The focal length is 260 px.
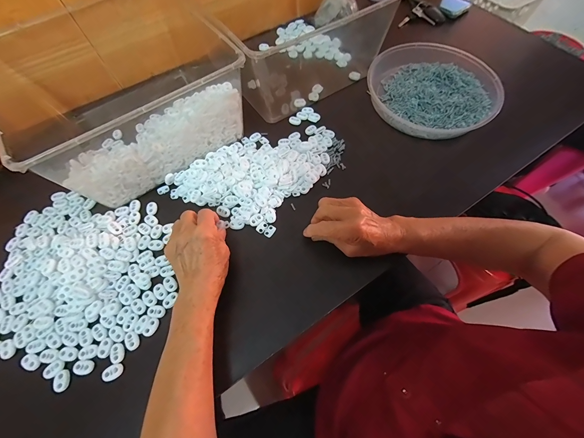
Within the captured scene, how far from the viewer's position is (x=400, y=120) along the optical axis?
1.430 feet

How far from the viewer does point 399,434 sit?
239 mm

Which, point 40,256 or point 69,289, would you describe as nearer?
point 69,289

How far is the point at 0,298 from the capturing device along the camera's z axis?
34.6cm

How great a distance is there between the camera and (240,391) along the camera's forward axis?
94.7cm

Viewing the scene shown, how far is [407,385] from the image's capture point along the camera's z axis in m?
0.274

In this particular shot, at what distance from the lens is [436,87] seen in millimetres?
501

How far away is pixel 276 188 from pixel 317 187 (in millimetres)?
68

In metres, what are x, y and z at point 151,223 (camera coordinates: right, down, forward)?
(-0.215, 0.007, 0.391)

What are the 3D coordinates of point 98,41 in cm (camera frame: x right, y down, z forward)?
(-35.5, -32.4, 47.0)

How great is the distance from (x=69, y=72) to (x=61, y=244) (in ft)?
1.095

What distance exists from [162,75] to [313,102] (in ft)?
1.117

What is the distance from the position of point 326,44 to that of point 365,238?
493 millimetres

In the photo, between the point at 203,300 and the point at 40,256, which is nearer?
the point at 203,300

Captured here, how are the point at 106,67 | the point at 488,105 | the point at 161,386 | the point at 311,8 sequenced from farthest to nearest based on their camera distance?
the point at 311,8 > the point at 106,67 > the point at 488,105 > the point at 161,386

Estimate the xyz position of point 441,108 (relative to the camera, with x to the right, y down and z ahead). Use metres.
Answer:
(0.276, -0.203, 0.471)

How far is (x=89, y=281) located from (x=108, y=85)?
1.361 feet

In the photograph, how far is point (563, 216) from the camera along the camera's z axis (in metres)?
1.278

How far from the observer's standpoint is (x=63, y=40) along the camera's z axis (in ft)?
1.449

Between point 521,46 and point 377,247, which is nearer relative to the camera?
point 377,247

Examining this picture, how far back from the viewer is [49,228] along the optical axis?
391 millimetres

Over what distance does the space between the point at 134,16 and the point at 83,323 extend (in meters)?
0.523

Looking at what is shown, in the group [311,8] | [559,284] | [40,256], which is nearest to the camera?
[559,284]
